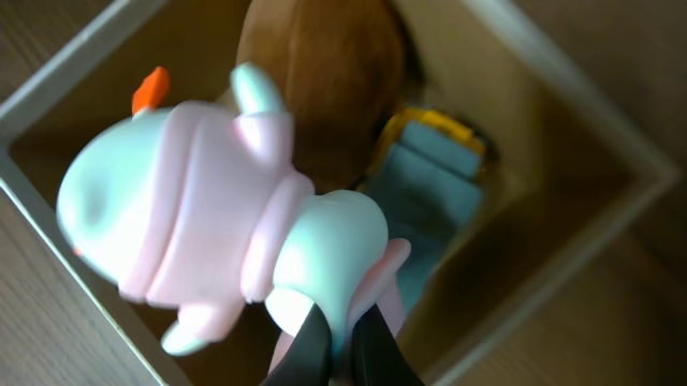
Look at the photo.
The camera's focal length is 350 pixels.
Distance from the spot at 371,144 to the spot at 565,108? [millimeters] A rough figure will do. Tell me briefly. approx 78mm
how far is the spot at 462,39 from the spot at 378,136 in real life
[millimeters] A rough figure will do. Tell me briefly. Best guess: 54mm.
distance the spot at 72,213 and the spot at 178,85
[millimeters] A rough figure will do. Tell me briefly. They're about 115mm apart.
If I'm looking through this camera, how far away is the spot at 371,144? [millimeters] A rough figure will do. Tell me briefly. About 162mm from the camera.
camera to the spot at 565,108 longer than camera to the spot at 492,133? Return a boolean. False
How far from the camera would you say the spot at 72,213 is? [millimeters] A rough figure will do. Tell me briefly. The depth is 90mm.
